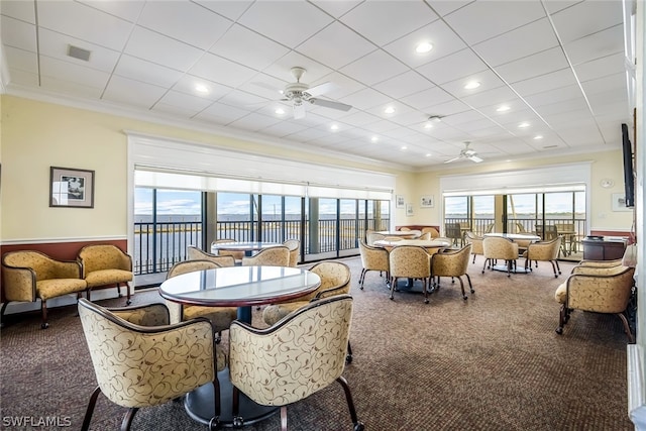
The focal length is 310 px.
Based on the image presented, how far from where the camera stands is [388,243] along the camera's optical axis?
5.45 meters

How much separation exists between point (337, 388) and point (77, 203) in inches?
174

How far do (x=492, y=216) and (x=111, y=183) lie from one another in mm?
9840

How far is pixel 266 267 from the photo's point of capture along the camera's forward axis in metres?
2.99

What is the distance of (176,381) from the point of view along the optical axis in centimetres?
165

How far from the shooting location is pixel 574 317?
381 centimetres

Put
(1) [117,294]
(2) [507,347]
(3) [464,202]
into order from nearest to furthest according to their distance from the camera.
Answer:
(2) [507,347] → (1) [117,294] → (3) [464,202]

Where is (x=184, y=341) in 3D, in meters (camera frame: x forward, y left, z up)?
(1.67, 0.74, -0.68)

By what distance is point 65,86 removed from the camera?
397 centimetres

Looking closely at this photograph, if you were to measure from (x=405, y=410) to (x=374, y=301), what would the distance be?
98.0 inches

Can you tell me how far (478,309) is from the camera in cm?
411

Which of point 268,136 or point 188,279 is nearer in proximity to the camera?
point 188,279

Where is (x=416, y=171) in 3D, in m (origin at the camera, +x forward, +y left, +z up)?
(10.60, -3.17, 1.51)

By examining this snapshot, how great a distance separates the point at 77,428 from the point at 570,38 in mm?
4841

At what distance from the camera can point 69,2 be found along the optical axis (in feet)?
7.95

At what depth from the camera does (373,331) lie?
3357mm

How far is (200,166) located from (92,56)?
100 inches

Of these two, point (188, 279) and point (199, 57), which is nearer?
point (188, 279)

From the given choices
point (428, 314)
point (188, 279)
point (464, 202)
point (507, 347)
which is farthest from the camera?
point (464, 202)

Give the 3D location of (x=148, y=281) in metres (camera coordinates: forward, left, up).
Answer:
(5.73, 3.20, -1.21)

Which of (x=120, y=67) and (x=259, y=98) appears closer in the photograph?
(x=120, y=67)

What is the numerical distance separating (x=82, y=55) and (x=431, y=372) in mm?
4475

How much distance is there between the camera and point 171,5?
8.01 ft
